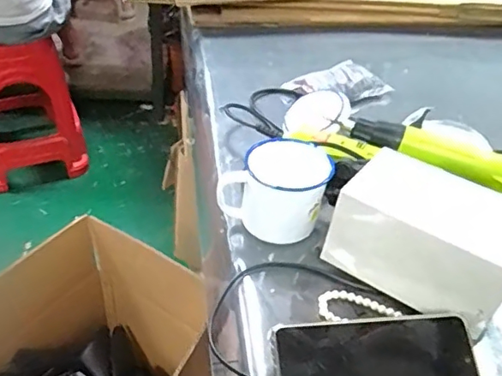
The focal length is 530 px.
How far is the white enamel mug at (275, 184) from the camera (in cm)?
56.3
